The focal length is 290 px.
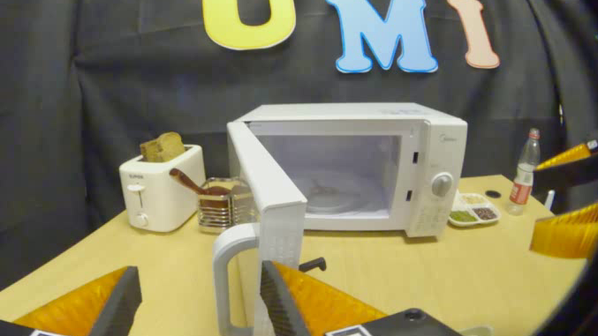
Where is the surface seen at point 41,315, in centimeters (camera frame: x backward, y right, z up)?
(-5.8, -8.6, -7.0)

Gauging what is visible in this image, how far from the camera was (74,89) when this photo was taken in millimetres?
702

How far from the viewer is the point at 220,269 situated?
8.24 inches

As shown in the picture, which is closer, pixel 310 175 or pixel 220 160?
pixel 310 175

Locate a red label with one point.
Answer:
[519,194]

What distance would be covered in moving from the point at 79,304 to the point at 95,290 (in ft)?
0.048

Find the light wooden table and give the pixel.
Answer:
(427, 279)

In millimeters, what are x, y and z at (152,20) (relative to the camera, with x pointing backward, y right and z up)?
(-744, -462, 581)

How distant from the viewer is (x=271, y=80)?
2.872ft

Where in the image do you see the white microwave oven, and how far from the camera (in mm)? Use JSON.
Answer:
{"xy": [366, 168], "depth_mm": 758}

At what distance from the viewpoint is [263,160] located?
0.830ft

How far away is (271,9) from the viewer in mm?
795

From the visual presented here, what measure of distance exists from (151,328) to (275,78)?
2.736 feet

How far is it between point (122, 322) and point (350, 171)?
0.714 meters

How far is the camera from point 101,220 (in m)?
0.909

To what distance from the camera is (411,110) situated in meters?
0.594

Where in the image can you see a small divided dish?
(473, 211)

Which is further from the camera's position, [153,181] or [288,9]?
[288,9]

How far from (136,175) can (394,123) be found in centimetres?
52.2

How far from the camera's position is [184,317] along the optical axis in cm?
34.1

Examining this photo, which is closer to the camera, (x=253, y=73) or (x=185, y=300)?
(x=185, y=300)

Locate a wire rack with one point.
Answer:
[223,204]
